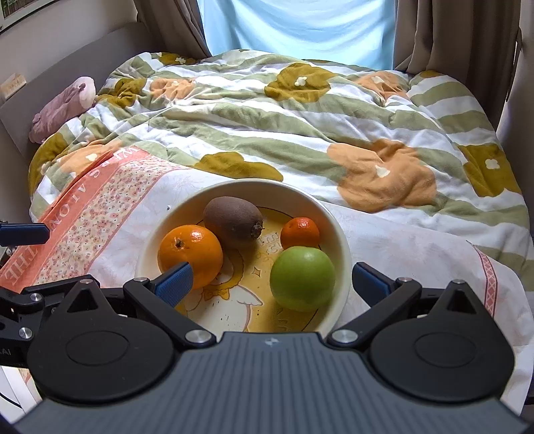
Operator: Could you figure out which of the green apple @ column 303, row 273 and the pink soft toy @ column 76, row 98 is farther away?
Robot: the pink soft toy
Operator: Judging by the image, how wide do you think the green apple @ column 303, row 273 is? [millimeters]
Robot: 51 millimeters
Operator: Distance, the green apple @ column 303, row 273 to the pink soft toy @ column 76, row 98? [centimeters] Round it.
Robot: 119 centimeters
